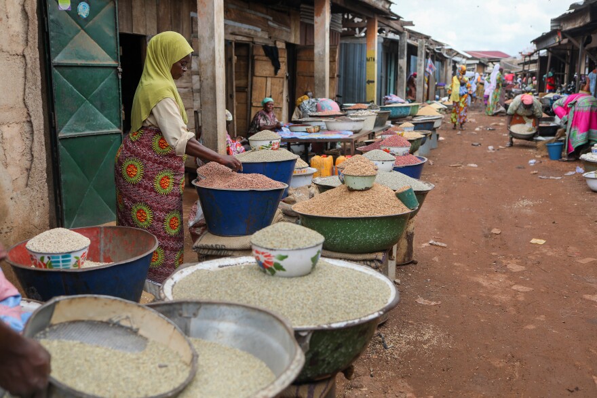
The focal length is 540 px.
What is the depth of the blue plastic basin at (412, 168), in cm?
534.4
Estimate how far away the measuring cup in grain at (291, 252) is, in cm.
199.4
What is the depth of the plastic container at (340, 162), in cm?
668.4
